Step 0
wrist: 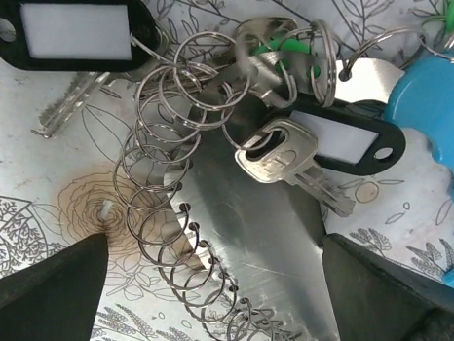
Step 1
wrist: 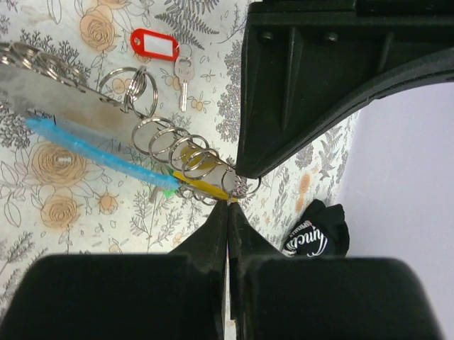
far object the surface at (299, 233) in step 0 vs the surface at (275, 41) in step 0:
the surface at (299, 233) in step 0
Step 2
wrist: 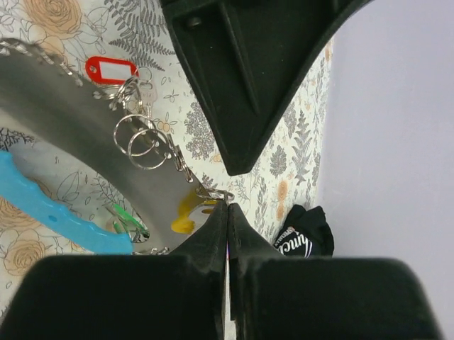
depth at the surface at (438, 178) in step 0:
144 millimetres
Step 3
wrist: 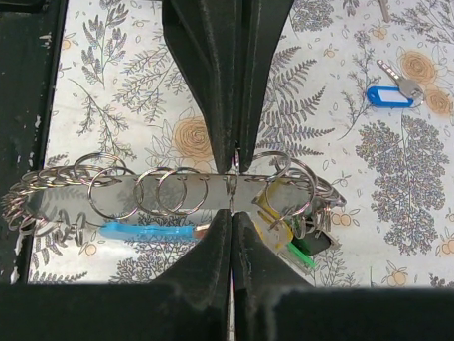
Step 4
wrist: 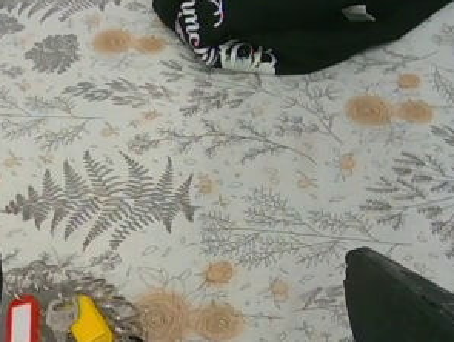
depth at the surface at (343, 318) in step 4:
415 millimetres
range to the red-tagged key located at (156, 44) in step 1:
246 millimetres
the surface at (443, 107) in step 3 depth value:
368 millimetres
